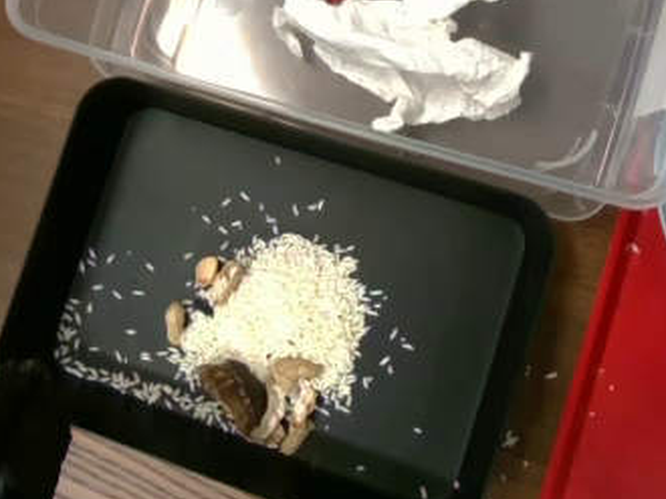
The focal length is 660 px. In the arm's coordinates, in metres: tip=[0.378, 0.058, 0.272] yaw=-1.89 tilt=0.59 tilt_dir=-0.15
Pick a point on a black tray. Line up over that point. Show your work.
Black tray: pixel (449, 239)
Spot straight below the gripper: (431, 287)
Offset right in the picture ~ 0.009 m
Offset up in the picture ~ 0.027 m
Picture right, in the arm's axes = (cos(yaw), sin(yaw)) = (cos(-1.89), sin(-1.89)) = (-0.314, -0.949)
Picture up, in the arm's axes = (-sin(yaw), cos(yaw)) = (0.949, -0.314)
Move = offset right * picture right + offset up * picture up = 0.009 * (-0.314, -0.949) + 0.027 * (0.949, -0.314) = (0.023, -0.017) m
New position = tip + move = (0.378, 0.058) + (0.023, -0.017) = (0.401, 0.041) m
Length of the move = sqrt(0.023**2 + (-0.017)**2) = 0.029 m
Lined up to begin with (within 0.02 m)? 0.029 >= 0.02, so no
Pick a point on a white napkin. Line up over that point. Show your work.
White napkin: pixel (449, 79)
Spot straight below the gripper: (431, 287)
Offset right in the picture ~ 0.010 m
Offset up in the picture ~ 0.111 m
Picture right, in the arm's axes = (cos(yaw), sin(yaw)) = (cos(-1.89), sin(-1.89)) = (-0.314, -0.949)
Picture up, in the arm's axes = (-sin(yaw), cos(yaw)) = (0.949, -0.314)
Move = offset right * picture right + offset up * picture up = 0.010 * (-0.314, -0.949) + 0.111 * (0.949, -0.314) = (0.102, -0.044) m
New position = tip + move = (0.378, 0.058) + (0.102, -0.044) = (0.480, 0.014) m
Length of the move = sqrt(0.102**2 + (-0.044)**2) = 0.111 m
Lined up to begin with (within 0.02 m)? 0.111 >= 0.02, so no
